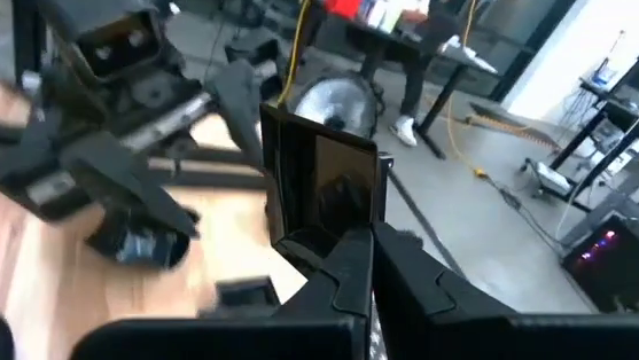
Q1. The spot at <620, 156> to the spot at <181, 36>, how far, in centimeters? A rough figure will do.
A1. Around 368 cm, point to point.

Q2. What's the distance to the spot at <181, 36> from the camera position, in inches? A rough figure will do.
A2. That's 116 in.

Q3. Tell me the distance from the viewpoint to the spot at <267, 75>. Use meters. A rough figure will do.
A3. Approximately 0.28 m.

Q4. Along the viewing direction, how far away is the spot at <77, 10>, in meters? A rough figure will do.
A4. Its depth is about 0.19 m.

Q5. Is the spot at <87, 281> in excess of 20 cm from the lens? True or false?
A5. True

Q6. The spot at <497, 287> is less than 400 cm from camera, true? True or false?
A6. True

